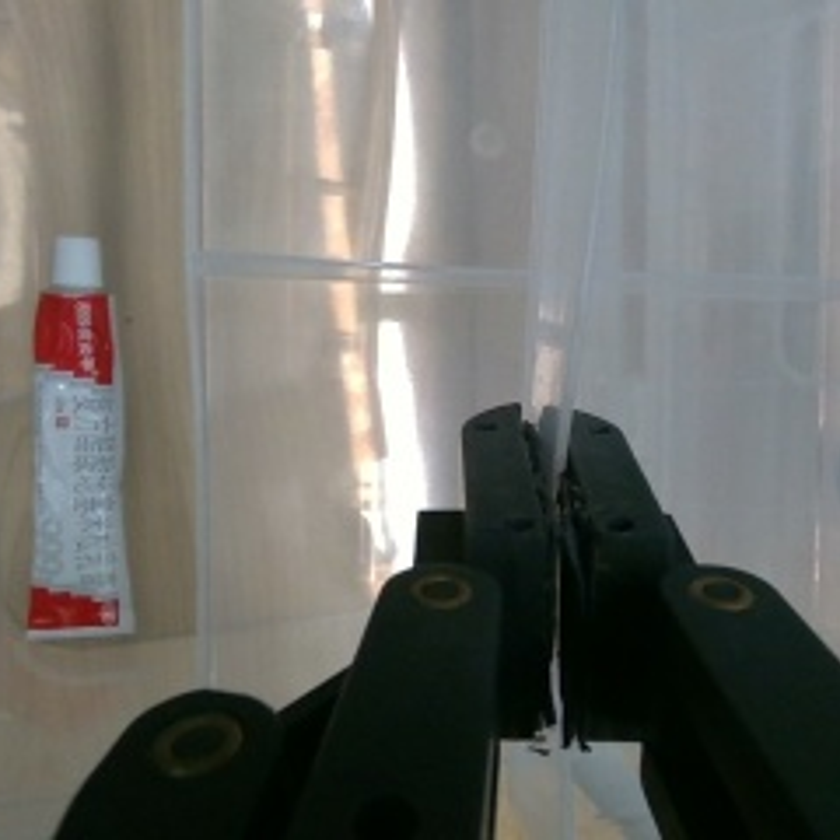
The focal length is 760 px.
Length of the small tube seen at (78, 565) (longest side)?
Judging from the image, the small tube seen at (78, 565) is about 5.1 inches long.
